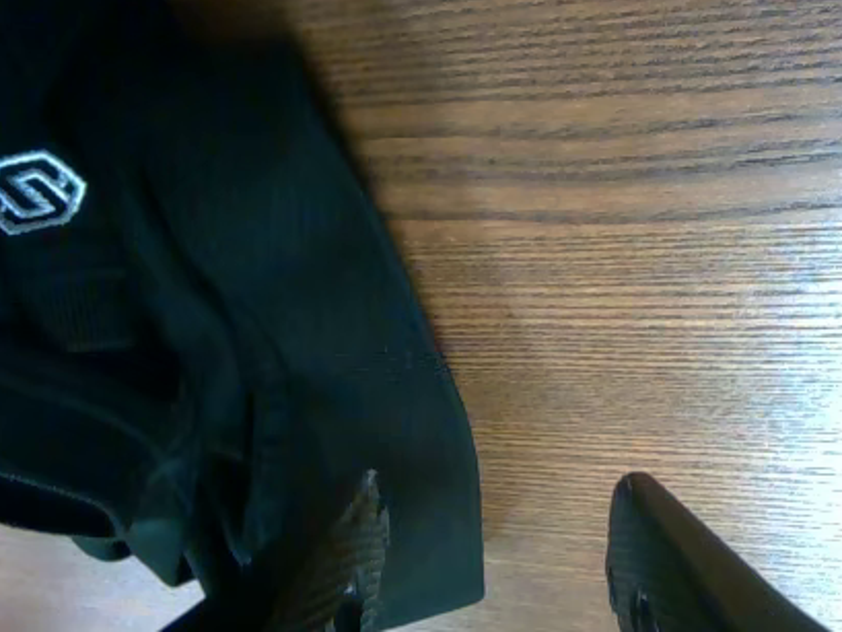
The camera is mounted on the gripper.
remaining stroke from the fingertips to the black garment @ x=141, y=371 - 5.7 centimeters
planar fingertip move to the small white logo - Left: 9.0 centimeters, up: 3.0 centimeters
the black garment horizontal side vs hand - Left
